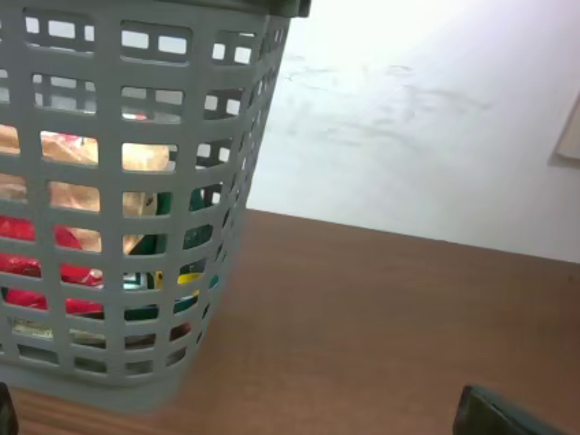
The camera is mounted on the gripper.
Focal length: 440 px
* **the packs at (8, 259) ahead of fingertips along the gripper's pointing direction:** 140 millimetres
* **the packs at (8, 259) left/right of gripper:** Left
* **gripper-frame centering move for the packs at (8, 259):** 124 millimetres to the left / 35 millimetres down
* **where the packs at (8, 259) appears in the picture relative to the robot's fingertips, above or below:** Above
